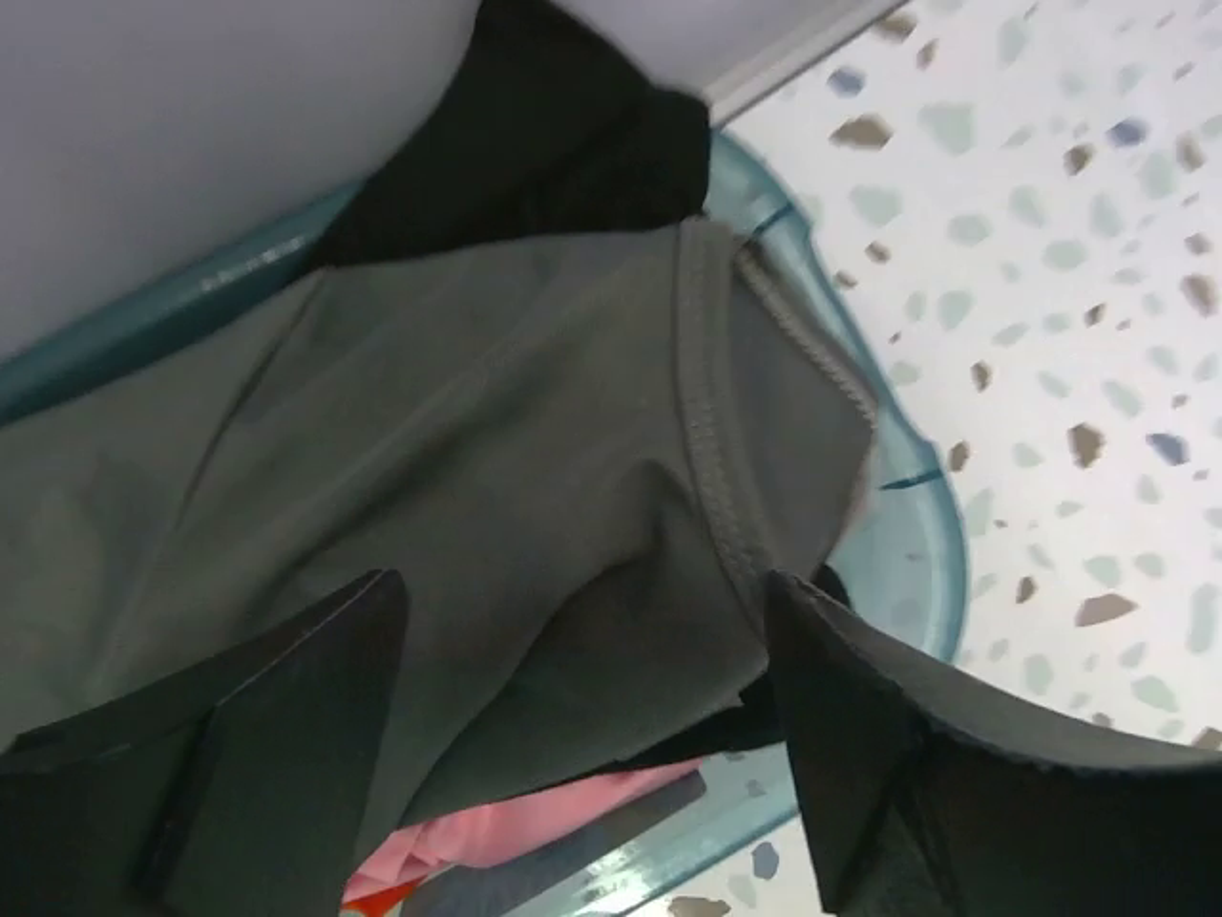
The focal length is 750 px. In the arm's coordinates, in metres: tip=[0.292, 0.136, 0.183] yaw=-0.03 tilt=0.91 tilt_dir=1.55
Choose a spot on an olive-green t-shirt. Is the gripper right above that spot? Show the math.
Olive-green t-shirt: pixel (478, 421)
Going straight down, the gripper lands at: (587, 574)
Gap right in the image ~ -0.029 m
Gap up in the image ~ 0.037 m
Image right, in the arm's axes = (cos(yaw), sin(yaw)) = (cos(-0.03), sin(-0.03)) = (1.000, -0.030)
Image up, in the arm's axes = (-sin(yaw), cos(yaw)) = (0.030, 1.000)
Move = gap right * image right + gap up * image up = -0.029 * (1.000, -0.030) + 0.037 * (0.030, 1.000) = (-0.028, 0.038) m
Target = tip + move = (0.292, 0.136) + (-0.028, 0.038) = (0.264, 0.174) m
Length of the move = sqrt((-0.028)**2 + 0.038**2) = 0.047 m
Lined up (within 0.02 m)? 0.047 >= 0.02, so no
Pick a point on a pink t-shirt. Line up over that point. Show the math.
Pink t-shirt: pixel (506, 831)
Going straight down, the gripper lands at: (587, 574)
Gap right in the image ~ -0.030 m
Gap up in the image ~ -0.094 m
Image right, in the arm's axes = (cos(yaw), sin(yaw)) = (cos(-0.03), sin(-0.03)) = (1.000, -0.030)
Image up, in the arm's axes = (-sin(yaw), cos(yaw)) = (0.030, 1.000)
Move = gap right * image right + gap up * image up = -0.030 * (1.000, -0.030) + (-0.094) * (0.030, 1.000) = (-0.033, -0.093) m
Target = tip + move = (0.292, 0.136) + (-0.033, -0.093) = (0.259, 0.043) m
Length of the move = sqrt((-0.033)**2 + (-0.093)**2) = 0.099 m
Already lined up (within 0.02 m)? 0.099 >= 0.02, so no
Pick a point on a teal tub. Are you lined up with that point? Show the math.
Teal tub: pixel (921, 512)
Going straight down, the gripper lands at: (587, 574)
Gap right in the image ~ 0.109 m
Gap up in the image ~ 0.015 m
Image right, in the arm's axes = (cos(yaw), sin(yaw)) = (cos(-0.03), sin(-0.03)) = (1.000, -0.030)
Image up, in the arm's axes = (-sin(yaw), cos(yaw)) = (0.030, 1.000)
Move = gap right * image right + gap up * image up = 0.109 * (1.000, -0.030) + 0.015 * (0.030, 1.000) = (0.109, 0.012) m
Target = tip + move = (0.292, 0.136) + (0.109, 0.012) = (0.401, 0.148) m
Length of the move = sqrt(0.109**2 + 0.012**2) = 0.110 m
Lined up (within 0.02 m)? 0.110 >= 0.02, so no
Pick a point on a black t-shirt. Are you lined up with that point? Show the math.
Black t-shirt: pixel (535, 134)
Going straight down, the gripper lands at: (587, 574)
Gap right in the image ~ -0.019 m
Gap up in the image ~ 0.128 m
Image right, in the arm's axes = (cos(yaw), sin(yaw)) = (cos(-0.03), sin(-0.03)) = (1.000, -0.030)
Image up, in the arm's axes = (-sin(yaw), cos(yaw)) = (0.030, 1.000)
Move = gap right * image right + gap up * image up = -0.019 * (1.000, -0.030) + 0.128 * (0.030, 1.000) = (-0.015, 0.129) m
Target = tip + move = (0.292, 0.136) + (-0.015, 0.129) = (0.277, 0.265) m
Length of the move = sqrt((-0.015)**2 + 0.129**2) = 0.130 m
Lined up (within 0.02 m)? 0.130 >= 0.02, so no
